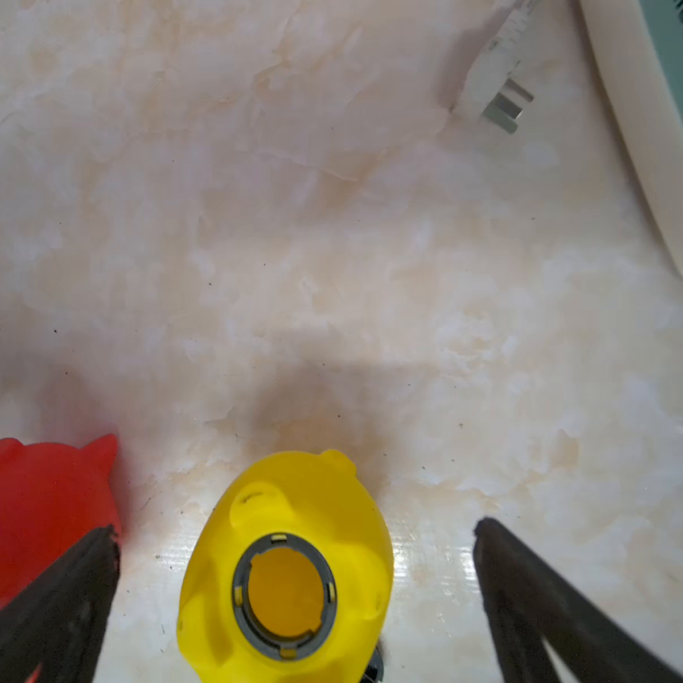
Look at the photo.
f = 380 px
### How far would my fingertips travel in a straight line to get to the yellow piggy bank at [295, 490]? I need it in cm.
7.7 centimetres

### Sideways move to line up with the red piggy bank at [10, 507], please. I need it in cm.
left by 15.4 centimetres

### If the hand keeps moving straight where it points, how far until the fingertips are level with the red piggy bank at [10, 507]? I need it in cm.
8.0 centimetres

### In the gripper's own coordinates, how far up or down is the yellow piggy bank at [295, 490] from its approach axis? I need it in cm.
down by 4.9 centimetres

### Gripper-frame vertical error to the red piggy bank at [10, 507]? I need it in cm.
down by 8.5 centimetres

